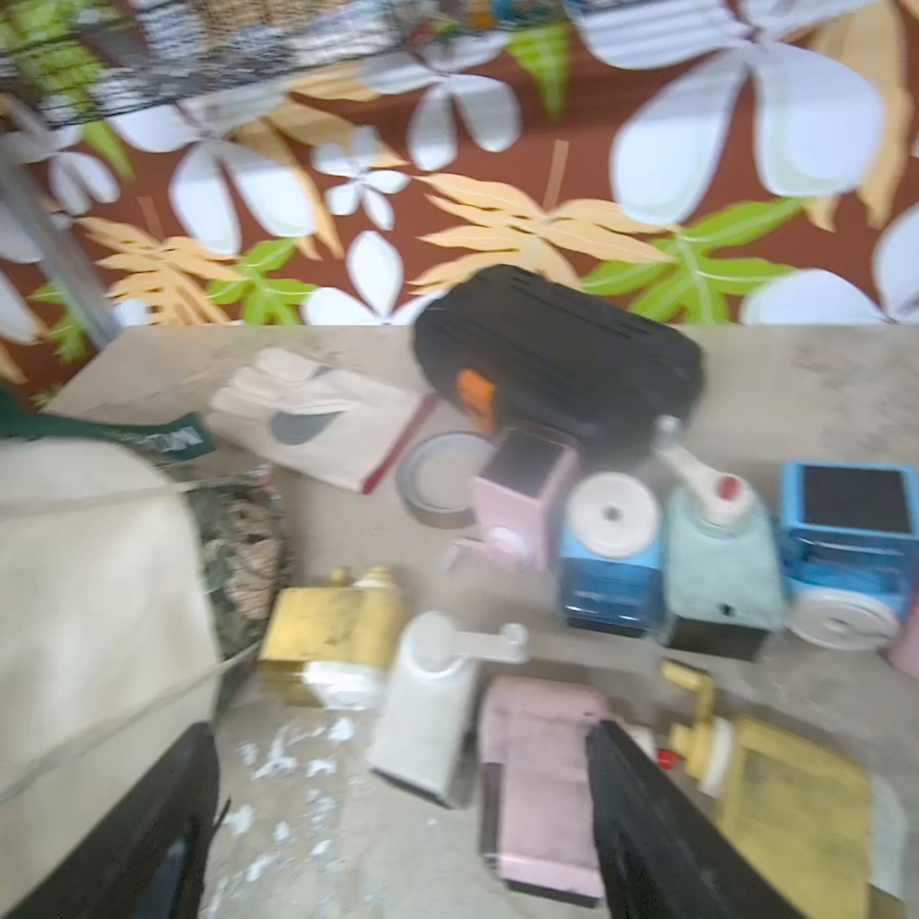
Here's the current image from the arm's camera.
| TCP aim correction toward the pink sharpener at x=541, y=763 | 3 in to the right and 6 in down |
| forward distance from the jaw tips along the tool axis to the pink sharpener at x=541, y=763 | 4 in |
